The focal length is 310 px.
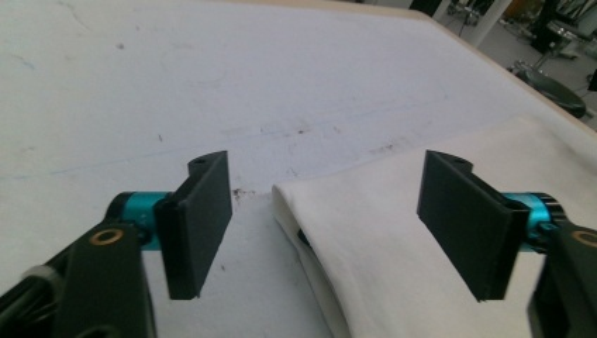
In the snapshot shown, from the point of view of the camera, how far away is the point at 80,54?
0.210m

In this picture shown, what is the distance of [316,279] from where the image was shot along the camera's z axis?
0.500 feet

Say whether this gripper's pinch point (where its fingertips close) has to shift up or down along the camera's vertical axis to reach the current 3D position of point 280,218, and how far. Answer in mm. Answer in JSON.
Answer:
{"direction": "down", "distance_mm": 20}

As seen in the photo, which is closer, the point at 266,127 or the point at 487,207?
the point at 487,207

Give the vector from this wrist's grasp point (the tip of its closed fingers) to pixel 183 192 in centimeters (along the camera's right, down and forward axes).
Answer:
(-3.9, -0.2, -3.6)

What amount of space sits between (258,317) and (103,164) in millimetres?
111

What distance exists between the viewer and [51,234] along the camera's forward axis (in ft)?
0.424

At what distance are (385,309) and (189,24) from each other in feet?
0.925

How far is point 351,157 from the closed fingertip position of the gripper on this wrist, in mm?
117

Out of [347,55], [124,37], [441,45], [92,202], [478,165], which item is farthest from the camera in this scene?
[441,45]

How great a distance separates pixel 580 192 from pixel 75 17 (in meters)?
0.477

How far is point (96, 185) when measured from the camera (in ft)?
0.492

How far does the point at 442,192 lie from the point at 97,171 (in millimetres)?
160

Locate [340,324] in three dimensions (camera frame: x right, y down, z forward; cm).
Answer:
(1.9, 7.2, 14.1)

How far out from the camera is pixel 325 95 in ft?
0.896

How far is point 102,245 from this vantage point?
0.208ft

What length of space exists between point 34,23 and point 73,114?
10.3cm

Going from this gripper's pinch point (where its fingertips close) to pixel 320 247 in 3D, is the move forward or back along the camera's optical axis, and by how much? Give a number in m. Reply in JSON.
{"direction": "forward", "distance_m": 0.052}

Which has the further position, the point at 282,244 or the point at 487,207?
the point at 282,244

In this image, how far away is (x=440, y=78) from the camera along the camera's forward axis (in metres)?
0.386

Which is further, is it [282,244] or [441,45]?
[441,45]

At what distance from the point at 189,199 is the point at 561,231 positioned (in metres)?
0.085

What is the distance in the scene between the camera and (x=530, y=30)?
323.6 cm

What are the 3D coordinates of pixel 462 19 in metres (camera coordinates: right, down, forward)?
(1.411, -1.294, 2.613)

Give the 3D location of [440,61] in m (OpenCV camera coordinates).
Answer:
(0.200, -0.152, 0.429)

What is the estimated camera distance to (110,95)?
0.193 meters

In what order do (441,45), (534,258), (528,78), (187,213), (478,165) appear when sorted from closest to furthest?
(187,213) → (534,258) → (478,165) → (441,45) → (528,78)
